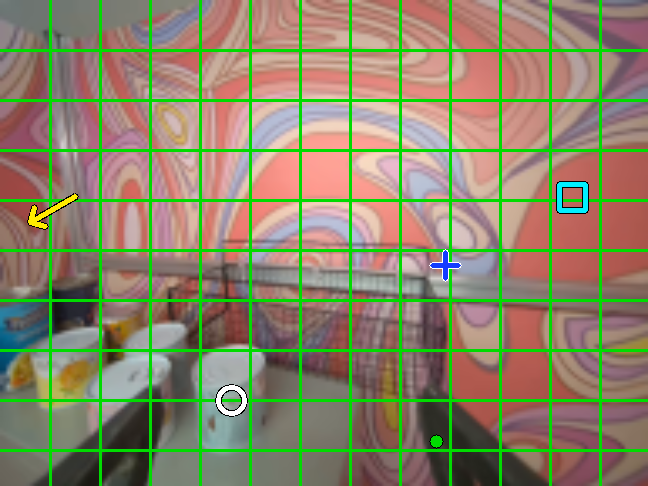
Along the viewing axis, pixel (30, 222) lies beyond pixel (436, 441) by 18 inches.
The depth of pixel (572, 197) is 17 inches.
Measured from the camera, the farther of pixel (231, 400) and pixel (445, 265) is pixel (445, 265).
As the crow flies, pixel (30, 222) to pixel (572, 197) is 40 inches.
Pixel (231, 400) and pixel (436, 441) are 8 inches apart.
